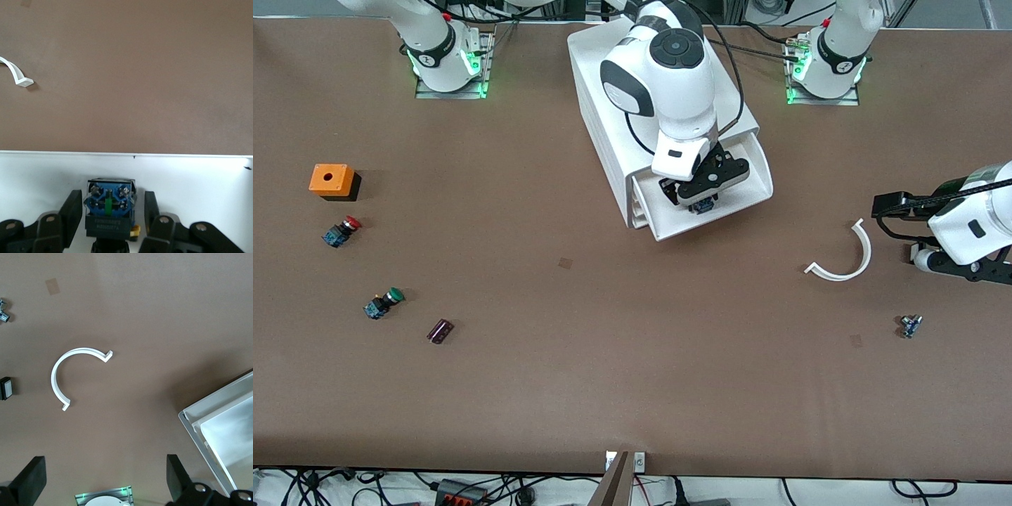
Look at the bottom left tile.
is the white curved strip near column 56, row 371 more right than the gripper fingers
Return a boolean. False
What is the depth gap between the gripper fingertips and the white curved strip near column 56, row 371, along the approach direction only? About 0.346 m
